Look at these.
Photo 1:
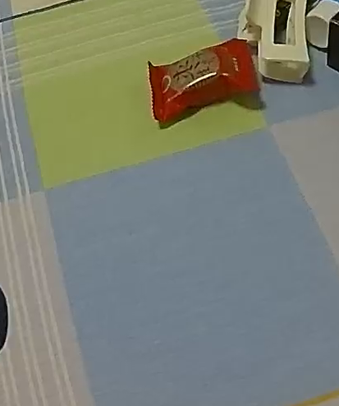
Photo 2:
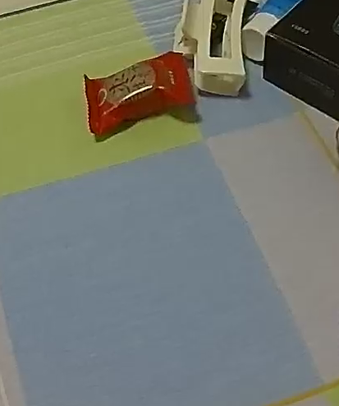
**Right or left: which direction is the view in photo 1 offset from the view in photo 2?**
left

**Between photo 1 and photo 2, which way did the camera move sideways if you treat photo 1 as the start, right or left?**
right

